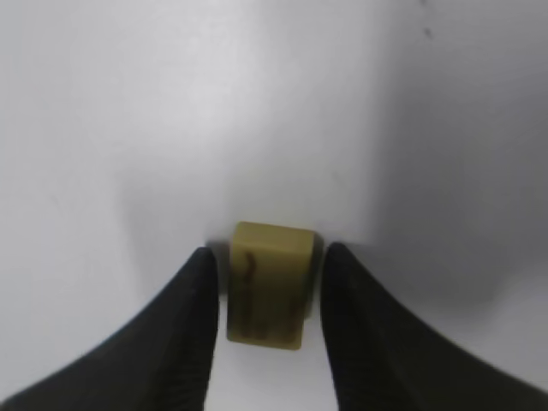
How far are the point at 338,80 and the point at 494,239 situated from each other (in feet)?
0.19

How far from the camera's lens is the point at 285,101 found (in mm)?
99

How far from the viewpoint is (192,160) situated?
0.11 m

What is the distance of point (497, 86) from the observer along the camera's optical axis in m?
0.09

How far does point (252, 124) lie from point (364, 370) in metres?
0.06

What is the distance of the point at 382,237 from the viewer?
110mm

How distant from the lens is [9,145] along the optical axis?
11.0 centimetres

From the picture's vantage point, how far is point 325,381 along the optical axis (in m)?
0.13

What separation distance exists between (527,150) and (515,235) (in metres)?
0.02

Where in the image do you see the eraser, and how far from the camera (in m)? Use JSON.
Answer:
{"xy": [267, 283], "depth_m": 0.105}

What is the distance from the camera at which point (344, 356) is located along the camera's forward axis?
95 millimetres

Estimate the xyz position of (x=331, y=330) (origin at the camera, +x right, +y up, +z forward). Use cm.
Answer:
(1.4, -3.6, 10.7)

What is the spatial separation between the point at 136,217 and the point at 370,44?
7.4cm

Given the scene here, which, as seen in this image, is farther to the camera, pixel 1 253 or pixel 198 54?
pixel 1 253

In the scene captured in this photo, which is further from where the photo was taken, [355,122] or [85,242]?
[85,242]

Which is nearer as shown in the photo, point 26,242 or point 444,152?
point 444,152

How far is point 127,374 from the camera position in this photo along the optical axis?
0.06 metres

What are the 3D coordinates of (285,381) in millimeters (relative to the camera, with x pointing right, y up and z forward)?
(3, -61, 133)
